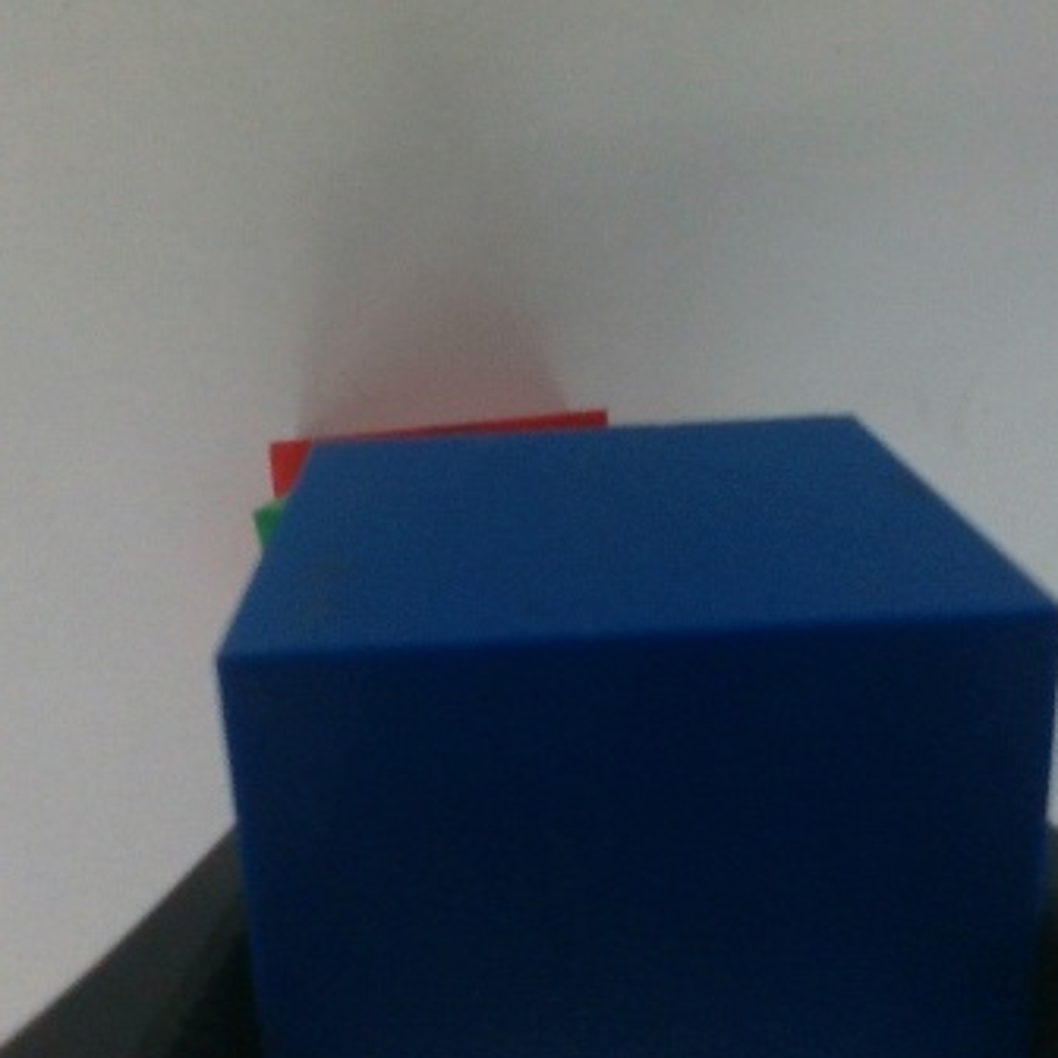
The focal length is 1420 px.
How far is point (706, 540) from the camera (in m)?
0.117
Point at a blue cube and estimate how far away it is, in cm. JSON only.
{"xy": [643, 750], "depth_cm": 10.1}
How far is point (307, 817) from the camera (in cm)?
9.9
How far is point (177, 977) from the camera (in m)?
0.090
